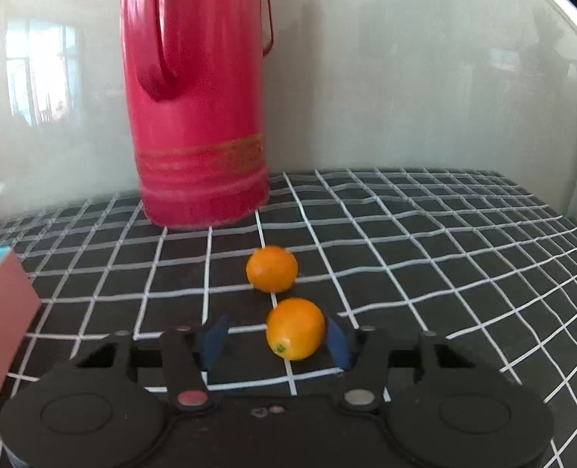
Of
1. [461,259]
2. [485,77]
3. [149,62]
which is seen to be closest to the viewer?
[149,62]

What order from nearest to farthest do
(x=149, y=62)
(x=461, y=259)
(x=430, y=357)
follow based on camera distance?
(x=430, y=357) < (x=149, y=62) < (x=461, y=259)

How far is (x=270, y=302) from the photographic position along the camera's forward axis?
17.3cm

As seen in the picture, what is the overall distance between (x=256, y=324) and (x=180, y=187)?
0.487 feet

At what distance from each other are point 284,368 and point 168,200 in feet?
0.61

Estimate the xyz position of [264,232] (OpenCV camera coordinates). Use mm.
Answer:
(-21, -1, 246)

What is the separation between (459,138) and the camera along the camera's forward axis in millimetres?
429

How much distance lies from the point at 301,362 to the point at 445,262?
14.4cm

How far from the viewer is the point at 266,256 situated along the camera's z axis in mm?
171

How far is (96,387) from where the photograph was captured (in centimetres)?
5.1

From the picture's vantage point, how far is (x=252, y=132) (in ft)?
0.84

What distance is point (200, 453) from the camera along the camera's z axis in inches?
1.57

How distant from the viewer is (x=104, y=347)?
7.4 cm

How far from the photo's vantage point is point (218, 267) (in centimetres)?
20.3

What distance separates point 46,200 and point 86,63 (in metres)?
0.23

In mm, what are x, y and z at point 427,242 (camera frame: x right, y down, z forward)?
(121, 6, 227)

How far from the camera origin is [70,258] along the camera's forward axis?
0.22m

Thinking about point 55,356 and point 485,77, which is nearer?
point 55,356

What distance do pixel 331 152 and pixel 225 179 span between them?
0.683 ft

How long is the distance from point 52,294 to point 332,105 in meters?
0.40

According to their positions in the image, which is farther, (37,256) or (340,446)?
(37,256)

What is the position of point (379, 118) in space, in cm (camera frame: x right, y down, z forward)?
(13.8, -17.6, 39.0)

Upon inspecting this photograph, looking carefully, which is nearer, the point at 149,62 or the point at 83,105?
the point at 149,62
